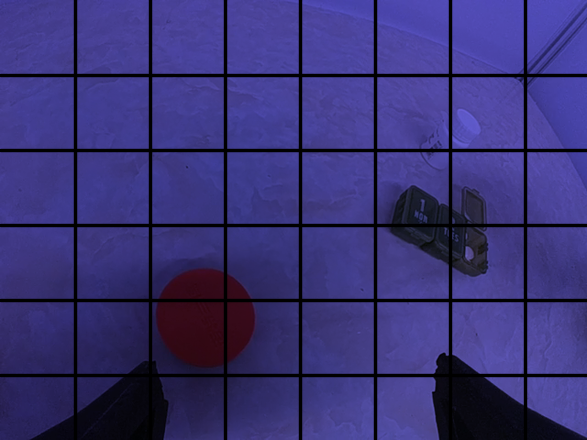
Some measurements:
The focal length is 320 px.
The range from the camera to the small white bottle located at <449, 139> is 26.2 cm.
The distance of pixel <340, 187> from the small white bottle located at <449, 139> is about 11.6 cm.
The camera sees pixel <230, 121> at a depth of 24.2 cm.
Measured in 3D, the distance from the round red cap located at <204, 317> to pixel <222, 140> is 13.2 cm.
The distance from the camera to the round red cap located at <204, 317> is 15.4 cm.
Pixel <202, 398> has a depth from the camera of 15.0 cm.
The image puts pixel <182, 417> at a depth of 14.1 cm.
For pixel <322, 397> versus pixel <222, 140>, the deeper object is pixel <222, 140>.
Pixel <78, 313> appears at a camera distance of 14.7 cm.
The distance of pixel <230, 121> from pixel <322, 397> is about 20.5 cm.
